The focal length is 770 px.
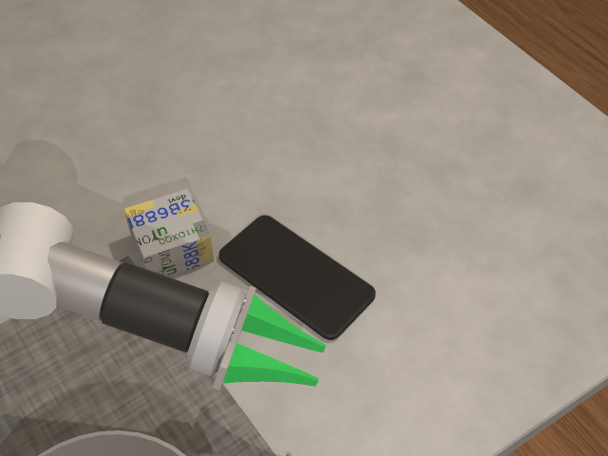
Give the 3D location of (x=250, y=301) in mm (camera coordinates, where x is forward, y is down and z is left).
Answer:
(606, 58, 43)

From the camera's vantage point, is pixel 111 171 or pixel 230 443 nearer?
pixel 230 443

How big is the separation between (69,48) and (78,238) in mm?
319

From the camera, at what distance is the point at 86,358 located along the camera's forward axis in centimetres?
71.2

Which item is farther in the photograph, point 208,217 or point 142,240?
point 208,217

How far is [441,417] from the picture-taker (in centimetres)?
68.0

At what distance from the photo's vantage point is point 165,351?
717mm

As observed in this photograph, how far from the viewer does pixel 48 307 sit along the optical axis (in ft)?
1.88

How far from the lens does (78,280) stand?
562 millimetres

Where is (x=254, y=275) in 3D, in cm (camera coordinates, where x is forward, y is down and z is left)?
(76.3, 4.8, 5.0)

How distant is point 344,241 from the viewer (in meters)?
0.80

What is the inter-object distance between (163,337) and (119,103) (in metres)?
0.45

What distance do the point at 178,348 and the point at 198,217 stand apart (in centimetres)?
21.4

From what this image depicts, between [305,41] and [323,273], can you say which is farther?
[305,41]

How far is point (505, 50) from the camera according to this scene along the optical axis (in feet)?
3.29

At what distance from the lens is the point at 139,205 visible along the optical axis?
771 millimetres

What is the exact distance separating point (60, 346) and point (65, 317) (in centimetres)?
3.1
